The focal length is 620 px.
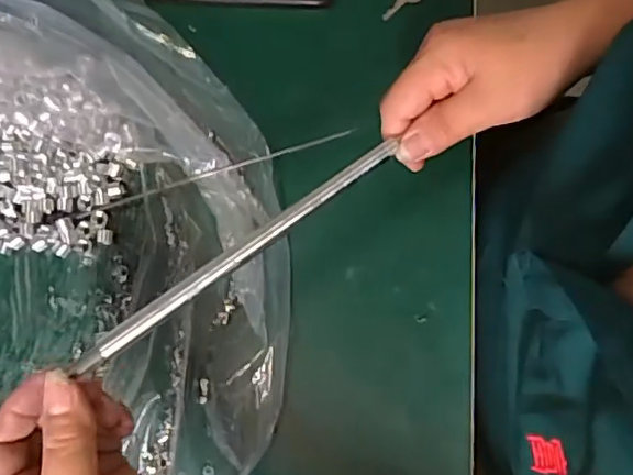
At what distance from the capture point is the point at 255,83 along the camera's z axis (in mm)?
436

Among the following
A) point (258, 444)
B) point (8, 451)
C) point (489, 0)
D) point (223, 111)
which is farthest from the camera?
point (489, 0)

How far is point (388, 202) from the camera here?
0.429 meters

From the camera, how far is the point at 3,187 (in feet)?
1.449

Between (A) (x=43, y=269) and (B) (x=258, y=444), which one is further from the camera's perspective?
(A) (x=43, y=269)

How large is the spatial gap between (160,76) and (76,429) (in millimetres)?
257

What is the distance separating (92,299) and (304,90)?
20.9 centimetres

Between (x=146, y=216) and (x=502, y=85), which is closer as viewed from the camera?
(x=502, y=85)

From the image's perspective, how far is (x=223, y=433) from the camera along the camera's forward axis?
1.296ft

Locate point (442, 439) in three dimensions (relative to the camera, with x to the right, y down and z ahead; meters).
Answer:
(0.081, 0.130, 0.398)

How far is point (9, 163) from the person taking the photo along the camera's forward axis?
0.438 metres

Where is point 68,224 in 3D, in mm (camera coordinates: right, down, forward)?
(-174, -9, 434)

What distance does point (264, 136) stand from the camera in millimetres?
427

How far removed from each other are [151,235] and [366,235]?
152 mm

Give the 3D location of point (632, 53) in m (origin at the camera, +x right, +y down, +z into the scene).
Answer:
(0.136, -0.079, 0.267)

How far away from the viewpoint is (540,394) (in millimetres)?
260

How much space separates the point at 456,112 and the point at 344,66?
0.125 metres

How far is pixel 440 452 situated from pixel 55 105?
13.96 inches

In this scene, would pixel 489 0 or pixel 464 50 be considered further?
pixel 489 0

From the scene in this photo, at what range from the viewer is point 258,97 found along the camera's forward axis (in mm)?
434

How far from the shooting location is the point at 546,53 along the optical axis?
1.041 ft

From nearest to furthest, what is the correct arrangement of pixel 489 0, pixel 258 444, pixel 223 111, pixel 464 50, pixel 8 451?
pixel 8 451
pixel 464 50
pixel 258 444
pixel 223 111
pixel 489 0

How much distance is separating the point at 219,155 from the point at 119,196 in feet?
0.251
